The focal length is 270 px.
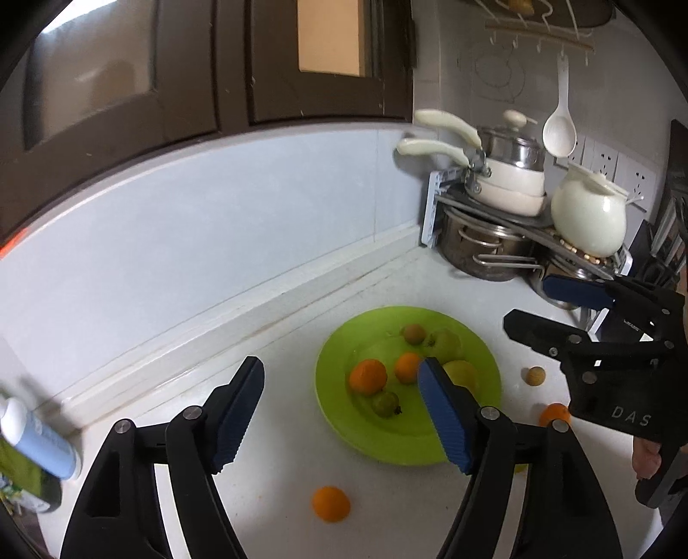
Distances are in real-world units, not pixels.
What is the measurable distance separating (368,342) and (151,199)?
1.008ft

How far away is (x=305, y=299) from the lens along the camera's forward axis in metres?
0.400

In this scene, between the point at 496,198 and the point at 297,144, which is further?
the point at 496,198

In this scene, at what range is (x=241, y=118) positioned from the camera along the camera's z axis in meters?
0.275

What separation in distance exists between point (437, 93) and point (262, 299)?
0.514 meters

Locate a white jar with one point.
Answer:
[589,215]

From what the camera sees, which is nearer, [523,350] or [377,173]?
[523,350]

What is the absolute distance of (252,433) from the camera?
24.6 centimetres

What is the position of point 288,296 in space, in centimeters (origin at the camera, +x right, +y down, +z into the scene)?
(-7.5, 0.7, 37.7)

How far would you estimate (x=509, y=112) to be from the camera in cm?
32.3

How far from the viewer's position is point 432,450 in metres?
0.212

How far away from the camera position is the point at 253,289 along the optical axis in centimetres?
34.5

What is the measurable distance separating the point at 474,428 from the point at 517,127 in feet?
1.699

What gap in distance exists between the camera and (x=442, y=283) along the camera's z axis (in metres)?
0.453

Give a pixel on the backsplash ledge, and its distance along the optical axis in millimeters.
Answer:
(215, 327), 312 millimeters

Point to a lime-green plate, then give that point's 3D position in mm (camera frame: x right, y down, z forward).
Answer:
(344, 430), at (4, 136, 234)

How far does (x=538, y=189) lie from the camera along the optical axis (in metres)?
0.346

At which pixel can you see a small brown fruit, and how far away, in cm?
(535, 376), 26.1 cm

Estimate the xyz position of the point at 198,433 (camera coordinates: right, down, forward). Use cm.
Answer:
(-4.4, 4.4, 6.5)

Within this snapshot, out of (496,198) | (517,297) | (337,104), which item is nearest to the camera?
(337,104)

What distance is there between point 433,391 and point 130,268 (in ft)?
0.965
